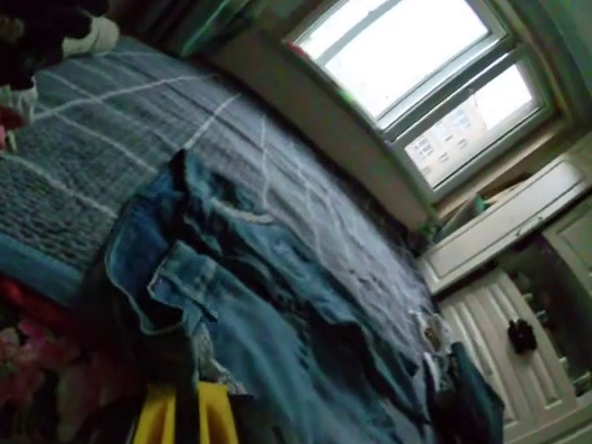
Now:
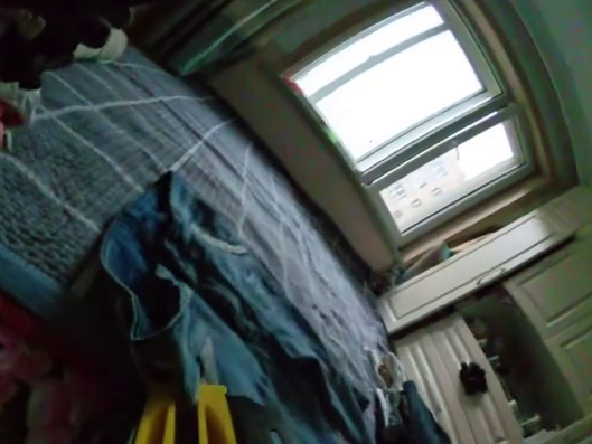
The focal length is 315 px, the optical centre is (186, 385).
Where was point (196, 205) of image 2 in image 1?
[214, 179]
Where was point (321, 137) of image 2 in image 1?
[336, 98]
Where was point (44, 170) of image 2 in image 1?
[52, 165]
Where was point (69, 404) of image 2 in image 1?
[99, 387]
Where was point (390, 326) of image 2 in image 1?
[432, 286]
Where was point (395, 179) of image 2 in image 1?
[418, 134]
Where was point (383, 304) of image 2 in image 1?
[423, 264]
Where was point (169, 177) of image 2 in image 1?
[183, 155]
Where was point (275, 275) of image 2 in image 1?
[307, 242]
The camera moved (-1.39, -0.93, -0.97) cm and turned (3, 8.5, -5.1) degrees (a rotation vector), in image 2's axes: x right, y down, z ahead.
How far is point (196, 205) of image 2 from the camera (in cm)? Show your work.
In image 1: (214, 179)
Lens distortion: too large to triangulate
Depth by eye: about 59.1 cm
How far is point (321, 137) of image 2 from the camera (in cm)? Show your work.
In image 1: (336, 98)
Lens distortion: too large to triangulate
Depth by eye: about 186.0 cm
